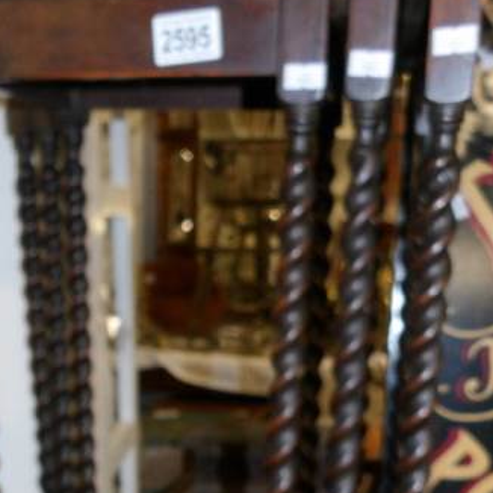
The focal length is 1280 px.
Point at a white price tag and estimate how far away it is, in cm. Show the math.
Pixel: (186, 37)
Edges: (153, 44), (221, 29)
Apparent span = √((221 - 153)² + (44 - 29)²) = 70 px
True span ≈ 4.8 cm
Depth = focal length · true span / apparent span = 1280 · 4.8 / 70 = 87.8 cm
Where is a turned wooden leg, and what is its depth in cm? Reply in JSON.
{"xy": [345, 465], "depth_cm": 93.3}
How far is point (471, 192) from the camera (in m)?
1.159
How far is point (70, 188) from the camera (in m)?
1.277
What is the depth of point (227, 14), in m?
0.877
